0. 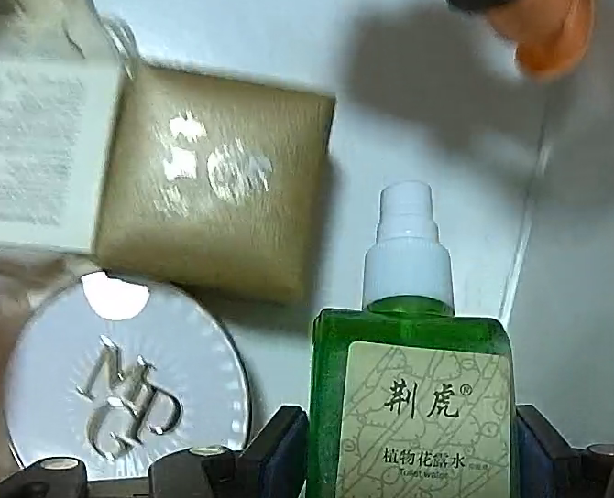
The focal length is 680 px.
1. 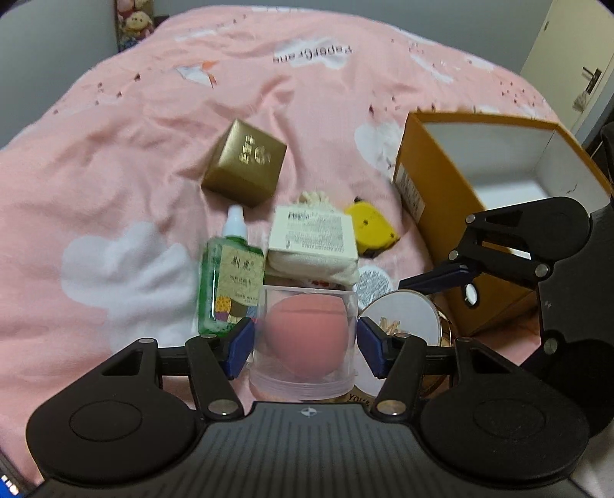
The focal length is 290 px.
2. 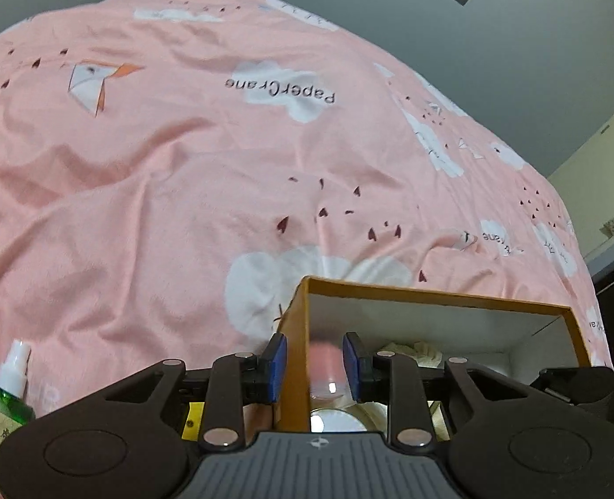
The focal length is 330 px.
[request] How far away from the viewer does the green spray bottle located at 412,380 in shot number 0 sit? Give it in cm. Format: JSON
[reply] {"answer_cm": 13.8}
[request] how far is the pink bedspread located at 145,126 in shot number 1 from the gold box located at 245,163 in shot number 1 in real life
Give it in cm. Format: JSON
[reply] {"answer_cm": 11.0}
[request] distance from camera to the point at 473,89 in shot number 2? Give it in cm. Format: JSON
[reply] {"answer_cm": 170.8}
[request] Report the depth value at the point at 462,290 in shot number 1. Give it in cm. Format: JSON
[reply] {"answer_cm": 23.5}
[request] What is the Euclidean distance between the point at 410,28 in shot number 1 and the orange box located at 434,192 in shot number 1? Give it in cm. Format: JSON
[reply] {"answer_cm": 210.1}
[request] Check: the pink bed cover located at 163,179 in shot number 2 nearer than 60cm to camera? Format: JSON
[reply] {"answer": true}
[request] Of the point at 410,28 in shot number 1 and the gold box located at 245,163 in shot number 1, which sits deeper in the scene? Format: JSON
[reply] {"answer": "point at 410,28 in shot number 1"}
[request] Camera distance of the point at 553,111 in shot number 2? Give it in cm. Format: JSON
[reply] {"answer_cm": 164.7}
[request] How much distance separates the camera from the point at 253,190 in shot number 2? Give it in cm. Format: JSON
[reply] {"answer_cm": 29.2}
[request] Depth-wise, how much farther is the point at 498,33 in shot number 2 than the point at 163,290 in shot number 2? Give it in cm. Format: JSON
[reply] {"answer_cm": 117.2}
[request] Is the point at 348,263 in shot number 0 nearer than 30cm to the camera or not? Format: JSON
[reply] {"answer": true}
